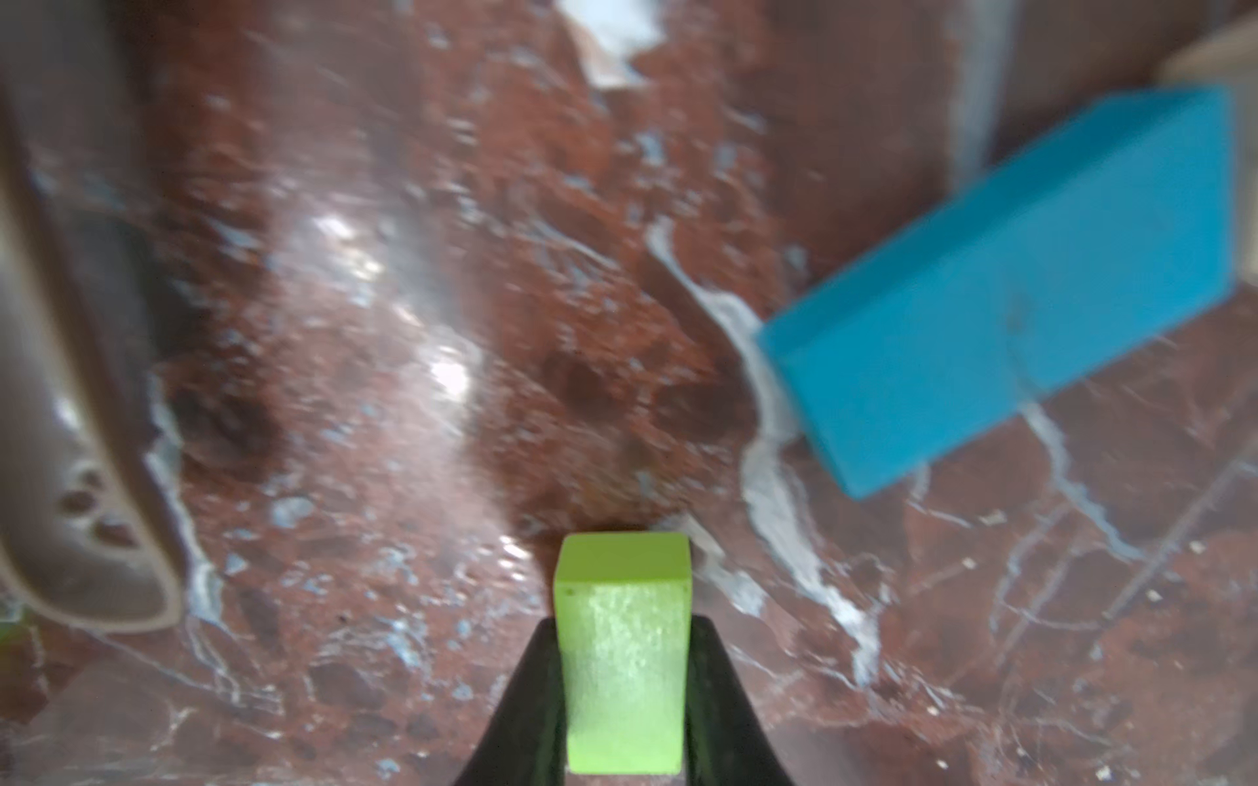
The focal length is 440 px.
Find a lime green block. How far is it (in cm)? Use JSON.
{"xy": [622, 577], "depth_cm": 7.7}
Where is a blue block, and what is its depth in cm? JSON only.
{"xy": [1076, 255], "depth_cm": 5.9}
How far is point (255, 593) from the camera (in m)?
0.093
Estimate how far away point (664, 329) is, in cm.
7.5
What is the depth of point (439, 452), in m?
0.082
